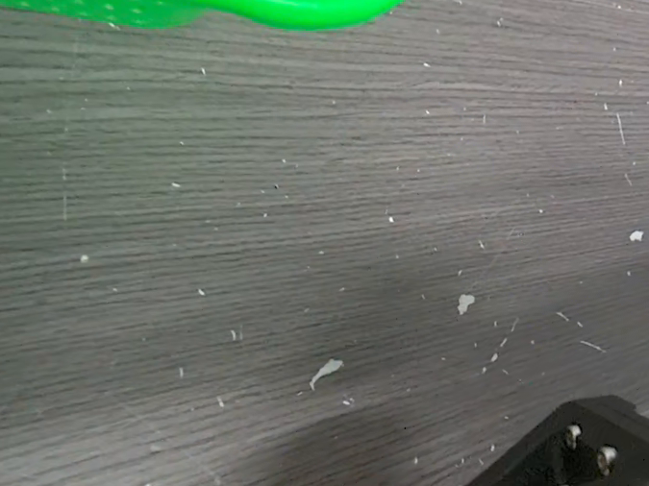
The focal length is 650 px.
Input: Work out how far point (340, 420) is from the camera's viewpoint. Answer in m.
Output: 0.239 m
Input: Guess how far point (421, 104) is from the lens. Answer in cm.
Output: 28.4 cm
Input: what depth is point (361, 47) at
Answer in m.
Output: 0.273 m
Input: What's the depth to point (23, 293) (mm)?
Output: 199 mm
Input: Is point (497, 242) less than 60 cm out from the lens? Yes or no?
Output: yes
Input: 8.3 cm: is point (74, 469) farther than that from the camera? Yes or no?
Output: yes
